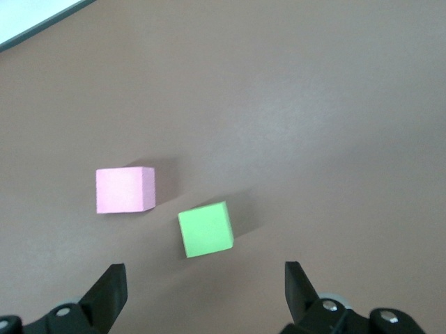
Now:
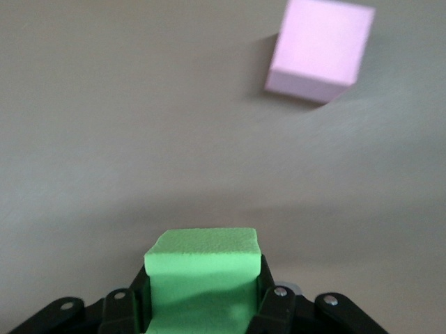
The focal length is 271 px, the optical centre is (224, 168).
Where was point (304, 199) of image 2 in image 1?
[160, 269]
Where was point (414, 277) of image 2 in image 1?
[241, 298]
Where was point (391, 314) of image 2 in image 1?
[234, 325]
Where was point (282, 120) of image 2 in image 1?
[132, 223]
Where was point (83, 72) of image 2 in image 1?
[1, 227]
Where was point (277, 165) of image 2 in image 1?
[138, 252]
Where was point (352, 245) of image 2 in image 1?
[198, 289]
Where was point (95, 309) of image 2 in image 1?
on the gripper
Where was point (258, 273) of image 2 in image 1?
on the gripper
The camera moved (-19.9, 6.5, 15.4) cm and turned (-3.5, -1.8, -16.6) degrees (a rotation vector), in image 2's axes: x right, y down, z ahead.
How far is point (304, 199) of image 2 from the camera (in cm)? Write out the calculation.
Match in image 1: (160, 269)
Lens distortion: small
Without the rotation = (160, 269) rotated by (3.5, 1.8, 16.6) degrees = (147, 230)
Parallax in x = 147 - 304 = -157 px
Pixels from centre = 147 - 224 = -77 px
Depth = (focal length * move right - pixels from centre * move ahead) / parallax = (271 * (-19.9) - (-77) * 15.4) / (-157) = (-5392.9 - (-1185.8)) / (-157) = -4207.1 / (-157) = 26.8 cm
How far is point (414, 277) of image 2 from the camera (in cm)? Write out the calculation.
Match in image 1: (241, 298)
Lens distortion: small
Without the rotation = (241, 298) rotated by (3.5, 1.8, 16.6) degrees = (214, 279)
Parallax in x = 214 - 414 = -200 px
Pixels from centre = 214 - 224 = -10 px
Depth = (focal length * move right - pixels from centre * move ahead) / parallax = (271 * (-19.9) - (-10) * 15.4) / (-200) = (-5392.9 - (-154)) / (-200) = -5238.9 / (-200) = 26.2 cm
